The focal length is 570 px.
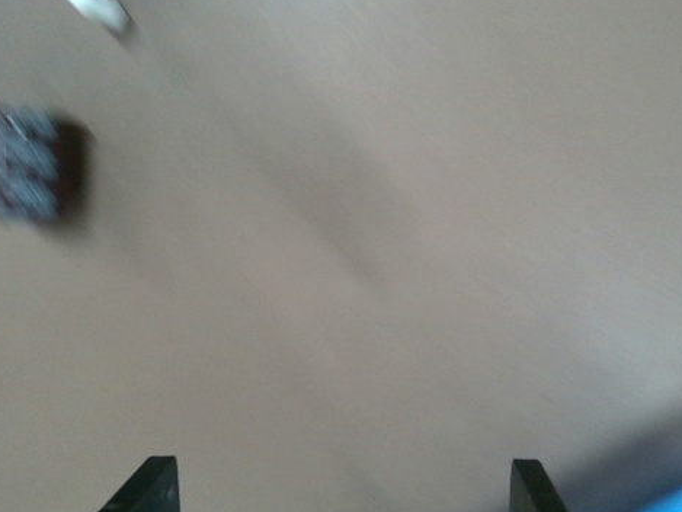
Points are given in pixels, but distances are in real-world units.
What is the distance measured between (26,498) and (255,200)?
202 millimetres

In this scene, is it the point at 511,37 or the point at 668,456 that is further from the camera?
the point at 668,456

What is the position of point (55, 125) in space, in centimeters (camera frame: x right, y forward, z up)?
(-11.8, 24.4, 5.4)

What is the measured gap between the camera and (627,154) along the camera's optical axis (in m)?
0.230

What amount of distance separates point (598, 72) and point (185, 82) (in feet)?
0.570

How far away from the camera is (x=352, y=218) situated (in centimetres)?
25.1

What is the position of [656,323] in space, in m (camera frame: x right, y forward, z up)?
(0.141, 0.241, -0.030)

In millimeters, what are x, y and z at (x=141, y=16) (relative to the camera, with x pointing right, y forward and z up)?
(-84, 247, 101)

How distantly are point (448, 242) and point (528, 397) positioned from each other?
8.3 cm

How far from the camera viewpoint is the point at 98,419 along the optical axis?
28.5 cm

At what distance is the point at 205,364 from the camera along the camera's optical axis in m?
0.272

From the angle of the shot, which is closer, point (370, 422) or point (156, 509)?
point (156, 509)

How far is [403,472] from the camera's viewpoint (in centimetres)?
27.0

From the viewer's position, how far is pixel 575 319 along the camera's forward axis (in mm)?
246

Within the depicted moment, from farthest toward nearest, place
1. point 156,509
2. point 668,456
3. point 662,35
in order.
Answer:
point 668,456 → point 662,35 → point 156,509

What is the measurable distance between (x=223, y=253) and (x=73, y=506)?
0.161m

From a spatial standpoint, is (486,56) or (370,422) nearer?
(486,56)

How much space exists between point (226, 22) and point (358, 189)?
89 mm

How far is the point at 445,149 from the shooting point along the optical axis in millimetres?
240

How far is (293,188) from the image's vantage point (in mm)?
252

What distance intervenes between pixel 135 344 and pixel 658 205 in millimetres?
246

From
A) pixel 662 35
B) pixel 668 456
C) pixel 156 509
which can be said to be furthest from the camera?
pixel 668 456

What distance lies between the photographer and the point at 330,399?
0.268 meters
